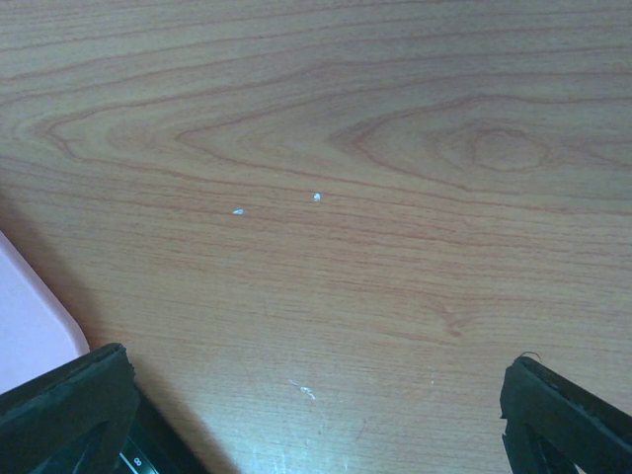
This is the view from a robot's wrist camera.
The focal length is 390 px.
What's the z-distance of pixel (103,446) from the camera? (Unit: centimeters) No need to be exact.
8 centimeters
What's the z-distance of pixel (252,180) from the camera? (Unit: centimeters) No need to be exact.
17 centimeters
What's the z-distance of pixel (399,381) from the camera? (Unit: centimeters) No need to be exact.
16 centimeters
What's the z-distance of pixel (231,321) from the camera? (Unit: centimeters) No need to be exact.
17 centimeters
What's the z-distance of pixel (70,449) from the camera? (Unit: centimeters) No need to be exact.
8 centimeters
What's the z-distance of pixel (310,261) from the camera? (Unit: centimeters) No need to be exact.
17 centimeters
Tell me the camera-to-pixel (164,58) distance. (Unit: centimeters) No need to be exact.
17 centimeters
